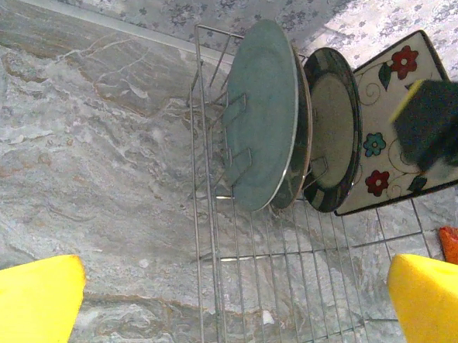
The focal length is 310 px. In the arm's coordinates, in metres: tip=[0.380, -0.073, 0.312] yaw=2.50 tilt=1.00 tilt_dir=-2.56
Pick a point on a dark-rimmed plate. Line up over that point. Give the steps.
Dark-rimmed plate: at (332, 138)
Going straight down, the gripper lands at: (112, 299)
Offset right in the image ≈ 0.231 m
Offset up in the image ≈ 0.195 m
Image right, in the arm's axes = (cos(yaw), sin(yaw)) = (cos(2.50), sin(2.50)) = (-0.801, 0.598)
Image up, in the arm's axes = (-sin(yaw), cos(yaw)) = (-0.598, -0.801)
Move = offset right · image right + offset up · image up = 0.231 · (-0.801, 0.598) + 0.195 · (-0.598, -0.801) = (-0.302, -0.018) m
Goal = tip + move = (0.380, -0.073) + (-0.302, -0.018) = (0.078, -0.091) m
Length of the move = √((-0.302)² + (-0.018)²) = 0.303 m
Lined up already (within 0.02 m)? 0.303 ≥ 0.02, so no
